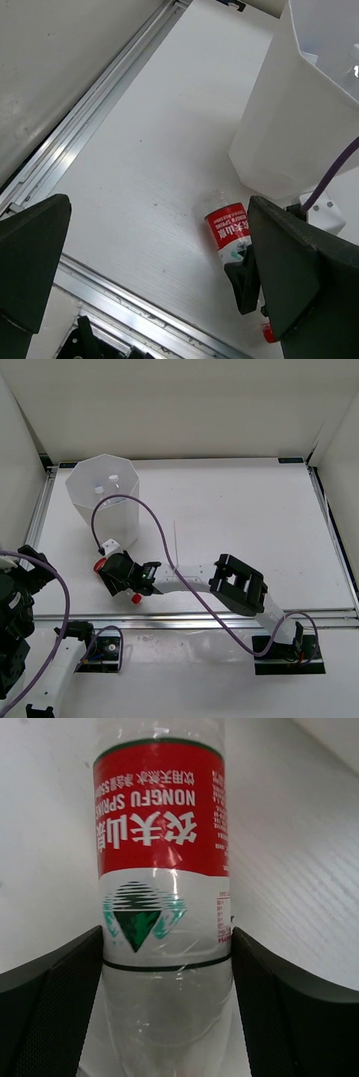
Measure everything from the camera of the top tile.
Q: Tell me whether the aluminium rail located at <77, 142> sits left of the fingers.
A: Yes
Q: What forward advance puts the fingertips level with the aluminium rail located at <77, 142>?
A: 30.4 centimeters ahead.
